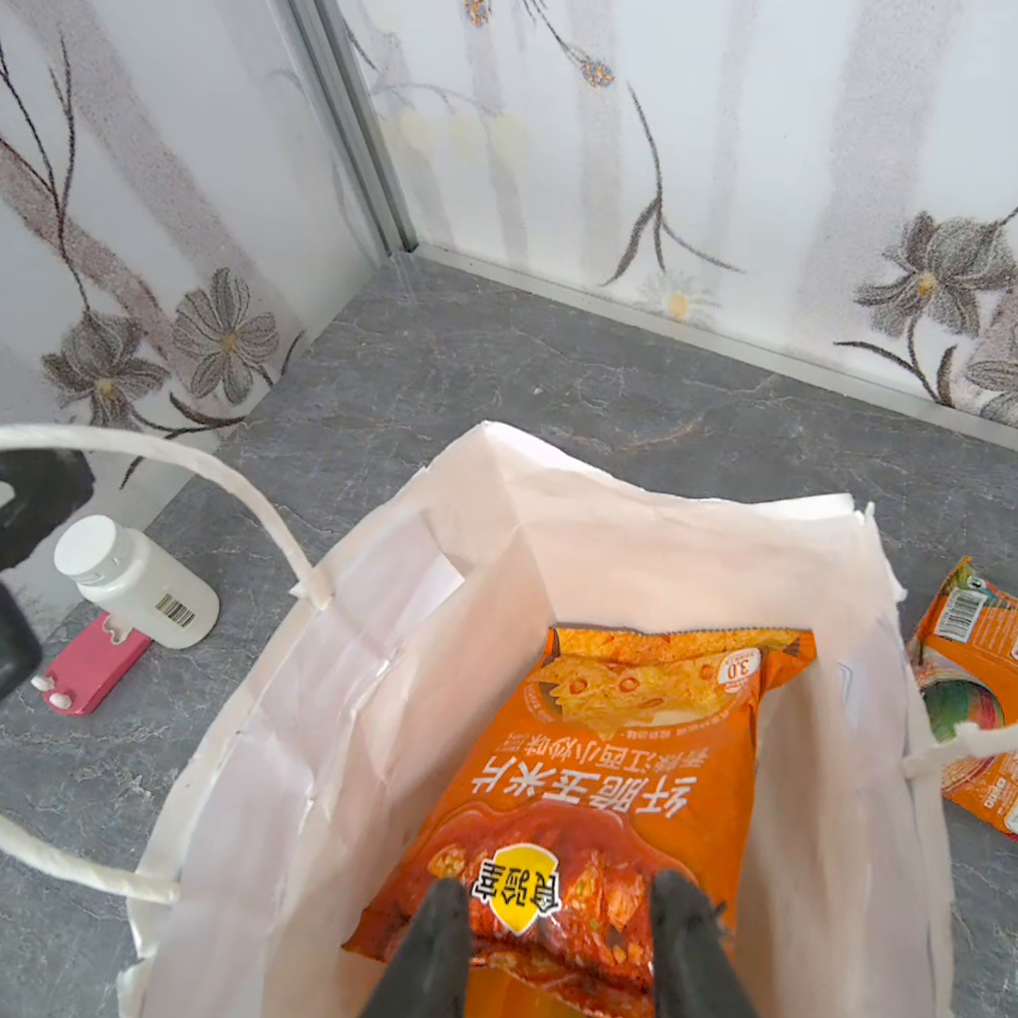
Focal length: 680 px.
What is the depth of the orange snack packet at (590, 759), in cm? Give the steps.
True span ≈ 13.4 cm
Opposite edges: (524, 982), (629, 632)
Span in the image = √((629 − 524)² + (982 − 632)²) = 365 px
Depth = focal length × true span / span in the image = 680 × 13.4 / 365 = 25.0 cm
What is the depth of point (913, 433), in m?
0.500
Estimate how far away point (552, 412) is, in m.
0.558
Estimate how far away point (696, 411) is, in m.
0.538
